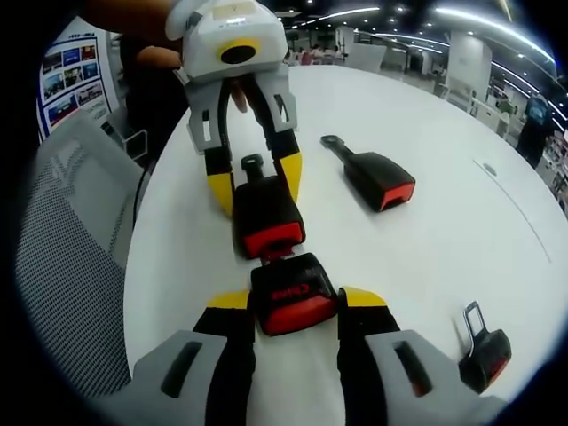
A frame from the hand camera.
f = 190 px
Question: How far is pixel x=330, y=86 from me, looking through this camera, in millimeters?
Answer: 571 millimeters or so.

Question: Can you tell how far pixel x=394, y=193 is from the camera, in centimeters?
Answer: Looks like 16 centimeters.

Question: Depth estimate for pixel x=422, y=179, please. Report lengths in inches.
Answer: Close to 8 inches.

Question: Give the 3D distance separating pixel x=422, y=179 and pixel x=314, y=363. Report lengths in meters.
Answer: Around 0.25 meters.

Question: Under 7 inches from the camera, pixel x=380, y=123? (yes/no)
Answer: no

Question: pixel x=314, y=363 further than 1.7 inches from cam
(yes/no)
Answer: yes

